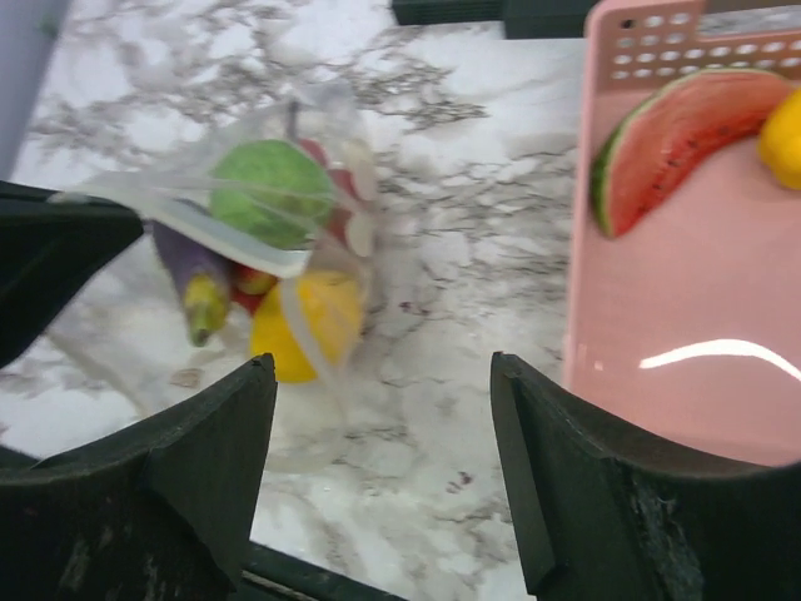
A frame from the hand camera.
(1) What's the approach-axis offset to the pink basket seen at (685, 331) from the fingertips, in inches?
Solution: It's 4.5 inches.
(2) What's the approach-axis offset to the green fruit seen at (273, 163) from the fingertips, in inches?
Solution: It's 6.2 inches.
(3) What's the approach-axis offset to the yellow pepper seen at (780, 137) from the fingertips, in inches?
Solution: It's 7.1 inches.
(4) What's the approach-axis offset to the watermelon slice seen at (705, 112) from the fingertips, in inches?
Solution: It's 8.8 inches.
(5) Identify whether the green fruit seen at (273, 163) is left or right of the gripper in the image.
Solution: Left.
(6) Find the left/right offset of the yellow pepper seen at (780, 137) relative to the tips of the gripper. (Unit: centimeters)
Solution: Looks like 23.1 centimeters right.
